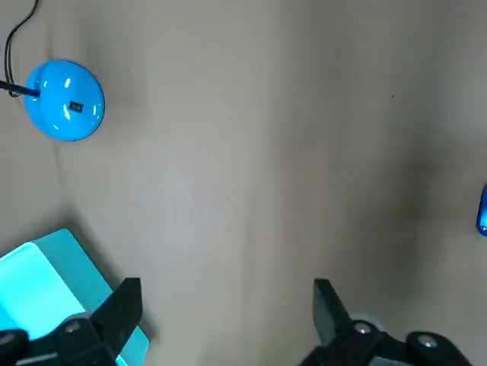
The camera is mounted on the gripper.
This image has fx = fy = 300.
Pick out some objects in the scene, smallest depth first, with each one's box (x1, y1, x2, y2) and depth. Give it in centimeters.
shiny blue object: [24, 60, 105, 141], 51.3 cm
shiny blue object: [0, 230, 149, 366], 59.7 cm

